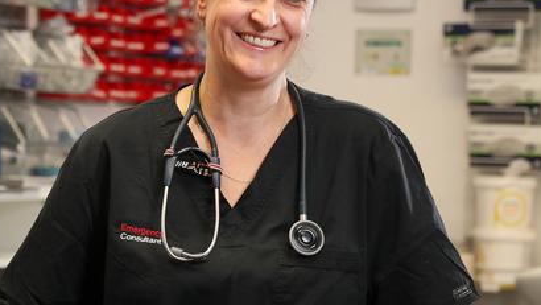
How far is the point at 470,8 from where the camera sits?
525cm

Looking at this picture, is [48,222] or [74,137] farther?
[74,137]

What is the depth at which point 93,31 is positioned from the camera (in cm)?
528

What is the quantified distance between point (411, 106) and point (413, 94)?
0.06 m

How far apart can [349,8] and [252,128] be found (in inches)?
159

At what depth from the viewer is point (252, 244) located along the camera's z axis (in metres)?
1.62

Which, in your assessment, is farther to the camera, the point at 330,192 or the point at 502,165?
the point at 502,165

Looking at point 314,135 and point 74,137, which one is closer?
point 314,135

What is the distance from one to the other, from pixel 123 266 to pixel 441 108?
406cm

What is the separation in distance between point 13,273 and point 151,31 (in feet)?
12.8

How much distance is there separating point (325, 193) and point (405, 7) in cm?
400

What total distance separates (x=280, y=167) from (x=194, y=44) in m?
4.05

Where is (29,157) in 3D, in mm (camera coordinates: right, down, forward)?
(-959, 21, 4677)

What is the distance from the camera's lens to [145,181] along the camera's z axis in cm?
167

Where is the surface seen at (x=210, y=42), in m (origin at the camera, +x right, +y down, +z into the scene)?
(-0.09, -0.16, 1.66)

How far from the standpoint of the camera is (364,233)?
5.50 feet

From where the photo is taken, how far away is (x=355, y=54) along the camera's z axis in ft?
18.6

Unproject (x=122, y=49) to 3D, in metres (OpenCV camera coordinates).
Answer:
(-0.68, -0.47, 5.37)

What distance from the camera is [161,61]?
5584mm

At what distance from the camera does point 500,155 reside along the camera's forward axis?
5.21 meters

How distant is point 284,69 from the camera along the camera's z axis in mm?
1670
